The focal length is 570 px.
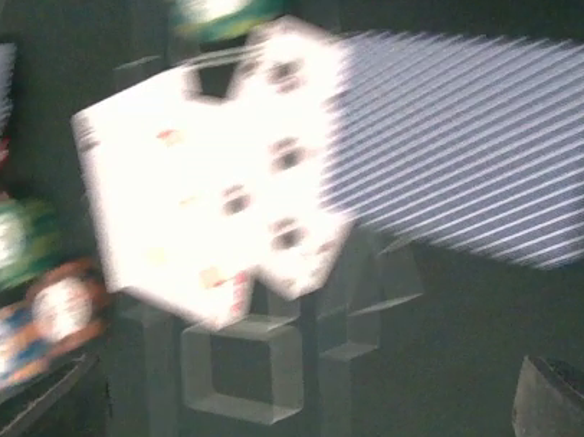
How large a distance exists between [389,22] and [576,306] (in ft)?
0.344

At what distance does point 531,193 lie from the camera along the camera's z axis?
164 mm

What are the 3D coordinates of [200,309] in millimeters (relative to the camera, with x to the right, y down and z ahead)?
(-37, 37, 233)

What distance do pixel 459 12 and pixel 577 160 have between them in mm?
57

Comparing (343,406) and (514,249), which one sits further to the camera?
(343,406)

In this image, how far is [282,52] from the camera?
0.671 feet

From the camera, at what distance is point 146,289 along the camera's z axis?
0.817 feet

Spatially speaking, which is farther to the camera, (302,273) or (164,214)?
(164,214)

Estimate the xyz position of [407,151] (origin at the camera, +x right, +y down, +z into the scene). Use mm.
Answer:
(38, -22, 182)

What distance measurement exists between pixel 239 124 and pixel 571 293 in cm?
12.8

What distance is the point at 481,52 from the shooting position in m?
0.168

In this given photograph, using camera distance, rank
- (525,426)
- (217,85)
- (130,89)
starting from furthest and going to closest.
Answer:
(130,89)
(217,85)
(525,426)

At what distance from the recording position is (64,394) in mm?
82

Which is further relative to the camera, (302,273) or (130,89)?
(130,89)

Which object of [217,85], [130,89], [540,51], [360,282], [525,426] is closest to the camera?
[525,426]

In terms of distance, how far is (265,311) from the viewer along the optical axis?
0.712 feet

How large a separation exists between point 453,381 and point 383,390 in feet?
0.082

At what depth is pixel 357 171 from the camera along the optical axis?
0.192 m

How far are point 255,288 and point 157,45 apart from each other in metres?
0.111

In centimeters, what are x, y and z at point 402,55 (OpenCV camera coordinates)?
(3.6, -5.3, 18.1)

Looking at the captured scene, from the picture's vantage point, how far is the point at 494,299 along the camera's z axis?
17.2 cm

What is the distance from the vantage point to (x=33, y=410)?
7.4 centimetres
